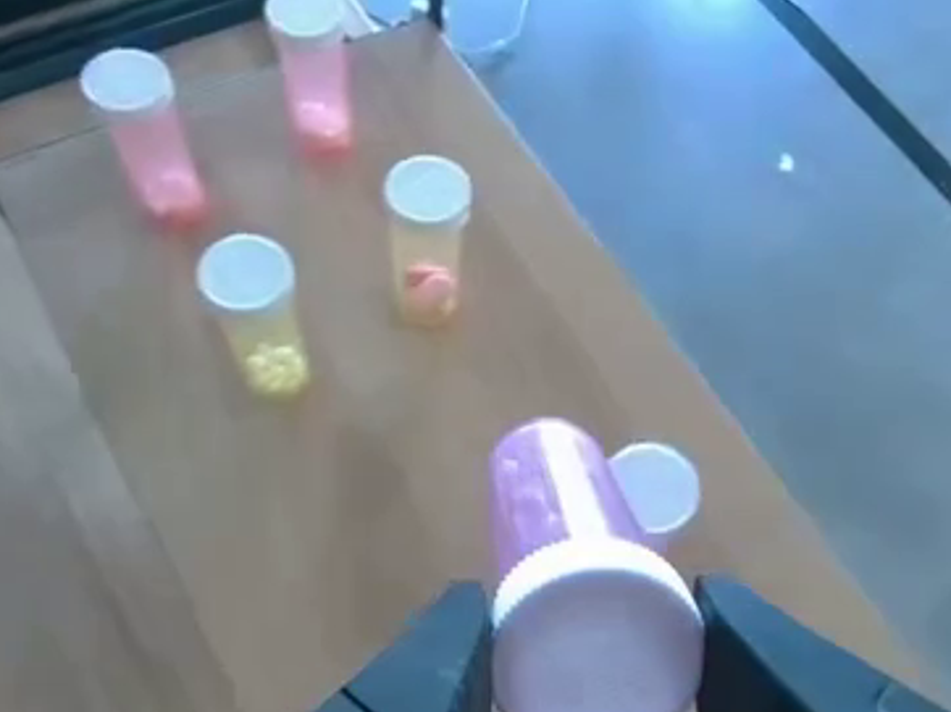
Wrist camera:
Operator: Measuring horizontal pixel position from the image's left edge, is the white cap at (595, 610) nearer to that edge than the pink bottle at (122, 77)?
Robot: no
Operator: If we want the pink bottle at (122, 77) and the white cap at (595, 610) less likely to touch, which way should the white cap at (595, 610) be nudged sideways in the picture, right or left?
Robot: right
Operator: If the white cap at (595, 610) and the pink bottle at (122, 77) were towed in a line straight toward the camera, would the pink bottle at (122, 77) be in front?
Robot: no
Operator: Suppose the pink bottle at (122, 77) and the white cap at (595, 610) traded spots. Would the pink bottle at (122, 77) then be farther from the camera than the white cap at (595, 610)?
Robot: no
